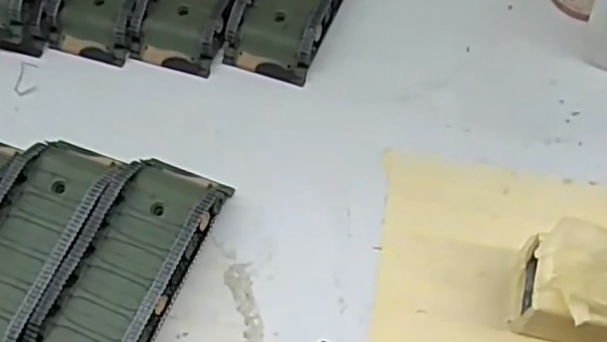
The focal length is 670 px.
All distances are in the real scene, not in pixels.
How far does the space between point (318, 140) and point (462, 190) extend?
68 mm

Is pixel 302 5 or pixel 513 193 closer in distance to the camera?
pixel 513 193

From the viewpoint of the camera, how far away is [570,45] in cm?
32.0

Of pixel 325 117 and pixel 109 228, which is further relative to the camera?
pixel 325 117

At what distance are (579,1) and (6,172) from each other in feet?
0.891

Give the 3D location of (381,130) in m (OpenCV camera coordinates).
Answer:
(0.036, -0.019, 0.308)

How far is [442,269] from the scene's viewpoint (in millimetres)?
273

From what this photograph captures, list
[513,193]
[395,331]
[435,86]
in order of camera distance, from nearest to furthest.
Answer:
[395,331], [513,193], [435,86]

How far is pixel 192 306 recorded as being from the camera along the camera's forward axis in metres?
0.274

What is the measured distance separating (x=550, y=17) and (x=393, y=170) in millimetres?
114

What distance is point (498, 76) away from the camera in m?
0.317

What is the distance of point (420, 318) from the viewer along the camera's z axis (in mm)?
264

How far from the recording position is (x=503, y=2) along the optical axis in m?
0.335

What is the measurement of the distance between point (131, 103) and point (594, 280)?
221 mm

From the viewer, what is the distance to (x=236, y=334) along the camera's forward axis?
26.7cm

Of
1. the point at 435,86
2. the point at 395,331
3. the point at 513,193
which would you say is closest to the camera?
the point at 395,331

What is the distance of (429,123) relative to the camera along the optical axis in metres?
0.309

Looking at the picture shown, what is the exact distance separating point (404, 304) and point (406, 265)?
17 millimetres

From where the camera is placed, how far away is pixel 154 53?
33.2cm

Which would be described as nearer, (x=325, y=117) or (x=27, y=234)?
(x=27, y=234)

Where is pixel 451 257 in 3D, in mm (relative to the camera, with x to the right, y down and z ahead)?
(61, 35, 275)

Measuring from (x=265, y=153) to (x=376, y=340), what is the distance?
98 millimetres

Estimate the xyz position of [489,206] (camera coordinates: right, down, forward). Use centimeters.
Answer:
(7.9, 1.5, 28.5)
